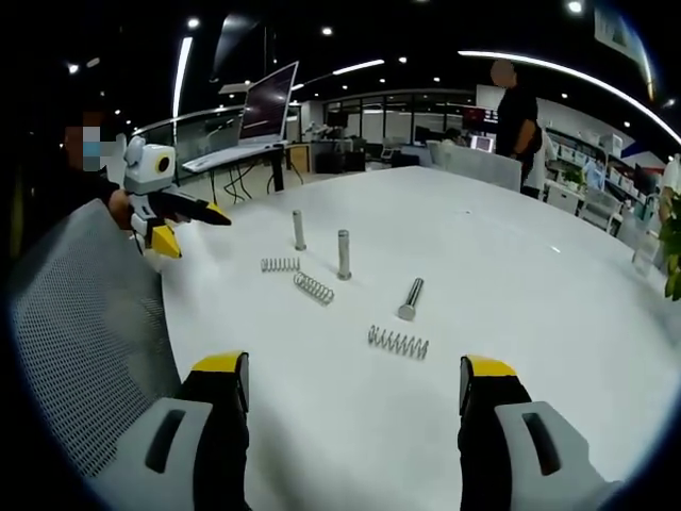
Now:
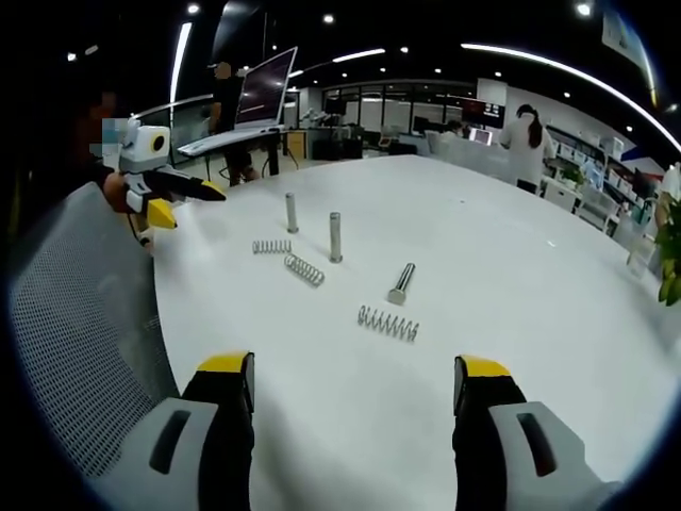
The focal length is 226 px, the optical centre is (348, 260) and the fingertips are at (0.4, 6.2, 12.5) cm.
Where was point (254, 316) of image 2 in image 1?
[264, 335]
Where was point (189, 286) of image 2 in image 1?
[198, 306]
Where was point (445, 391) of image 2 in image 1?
[451, 396]
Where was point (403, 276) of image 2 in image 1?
[412, 291]
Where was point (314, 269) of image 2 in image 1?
[324, 288]
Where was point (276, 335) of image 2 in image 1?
[285, 353]
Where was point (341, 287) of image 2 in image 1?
[350, 305]
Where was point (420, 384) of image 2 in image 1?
[430, 399]
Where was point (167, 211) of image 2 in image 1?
[172, 239]
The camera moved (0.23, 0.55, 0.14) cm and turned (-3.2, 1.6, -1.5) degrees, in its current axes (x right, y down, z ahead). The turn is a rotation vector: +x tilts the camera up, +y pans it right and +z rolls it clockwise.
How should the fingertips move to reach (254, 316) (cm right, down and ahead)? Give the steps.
In image 1: (264, 335)
Lens distortion: small
Corrected for the turn = (264, 335) rotated by (3.2, -1.6, 1.5) degrees = (256, 320)
Parallax in y = 320 - 316 = 4 px, too small to triangulate
Depth ≈ 19.2 cm
Right of the camera ≈ -8.7 cm
Down from the camera ≈ 5.2 cm
From the fingertips = (right, down, depth) - fingertips = (-8.7, 5.2, 19.2) - (0.4, 6.2, 12.5) = (-9.1, -1.0, 6.7) cm
Between the fingers? no
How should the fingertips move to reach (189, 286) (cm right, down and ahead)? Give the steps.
In image 1: (198, 306)
Lens distortion: too large to triangulate
Depth ≈ 21.8 cm
Right of the camera ≈ -18.8 cm
Down from the camera ≈ 3.1 cm
From the fingertips = (right, down, depth) - fingertips = (-18.8, 3.1, 21.8) - (0.4, 6.2, 12.5) = (-19.2, -3.1, 9.3) cm
Between the fingers? no
